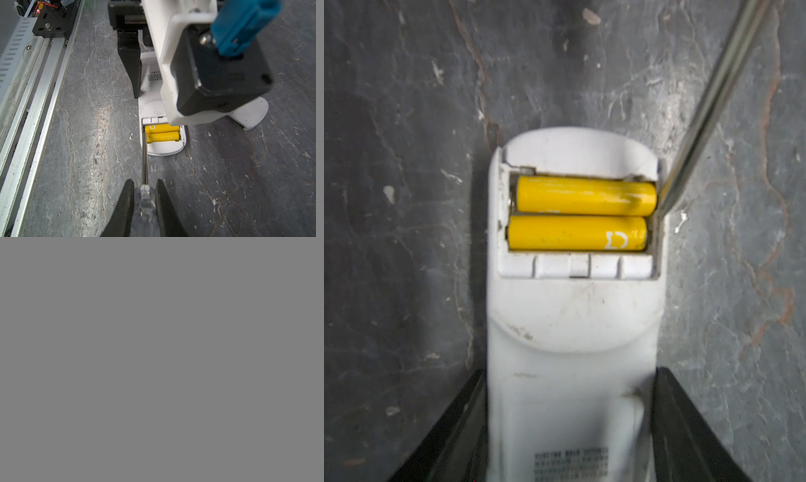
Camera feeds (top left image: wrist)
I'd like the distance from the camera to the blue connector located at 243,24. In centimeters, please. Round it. 4
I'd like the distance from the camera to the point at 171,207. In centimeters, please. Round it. 7
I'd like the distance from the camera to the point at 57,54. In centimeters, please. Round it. 22
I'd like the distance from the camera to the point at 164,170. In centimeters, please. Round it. 17
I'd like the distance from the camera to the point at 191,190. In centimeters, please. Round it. 16
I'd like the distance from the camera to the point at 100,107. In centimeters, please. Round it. 19
